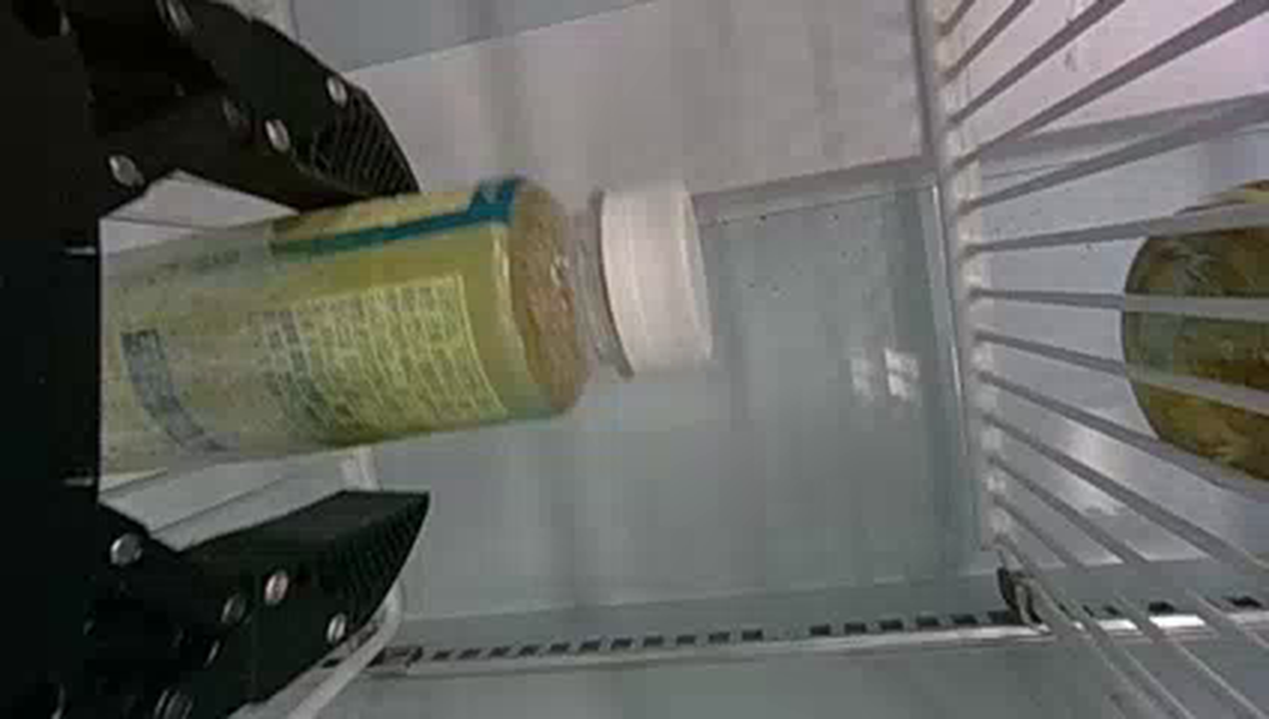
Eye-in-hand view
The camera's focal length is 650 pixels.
For a two-finger grasp, how wide is the white cap at pixel x=650, y=235?
=> 1.9 cm
How far apart are the bottle at pixel x=393, y=319 and the white cap at pixel x=650, y=235 in real space, point to point?
=> 5.3 cm
How long is the white cap at pixel x=650, y=235, as best you can tell?
=> 3.8 cm
